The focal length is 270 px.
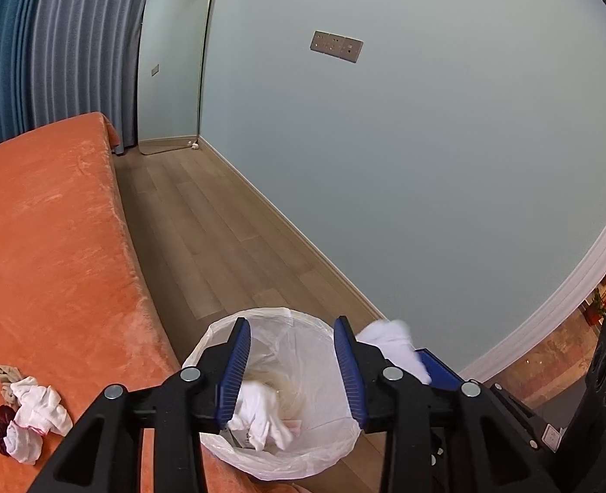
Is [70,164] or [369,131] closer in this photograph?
[70,164]

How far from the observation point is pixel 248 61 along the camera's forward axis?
3.958 ft

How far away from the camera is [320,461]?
243 millimetres

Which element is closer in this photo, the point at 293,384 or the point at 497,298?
the point at 293,384

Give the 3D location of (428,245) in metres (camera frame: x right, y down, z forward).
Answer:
(0.423, -0.006, 0.834)

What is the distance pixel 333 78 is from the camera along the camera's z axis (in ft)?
2.909

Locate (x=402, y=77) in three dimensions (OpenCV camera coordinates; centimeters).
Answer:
(32.6, -54.7, 69.7)

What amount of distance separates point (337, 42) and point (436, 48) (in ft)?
1.333

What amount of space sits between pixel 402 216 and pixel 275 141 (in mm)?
734

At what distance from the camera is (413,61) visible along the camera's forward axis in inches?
25.43

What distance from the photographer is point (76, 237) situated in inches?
16.22

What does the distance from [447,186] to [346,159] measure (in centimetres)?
40.7

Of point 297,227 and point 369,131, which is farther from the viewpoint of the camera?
point 297,227

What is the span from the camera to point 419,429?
0.053 meters

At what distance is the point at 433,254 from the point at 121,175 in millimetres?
1769

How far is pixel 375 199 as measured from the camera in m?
0.939

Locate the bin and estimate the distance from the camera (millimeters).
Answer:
(221, 449), 223 millimeters

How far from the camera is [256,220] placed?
54.70 inches
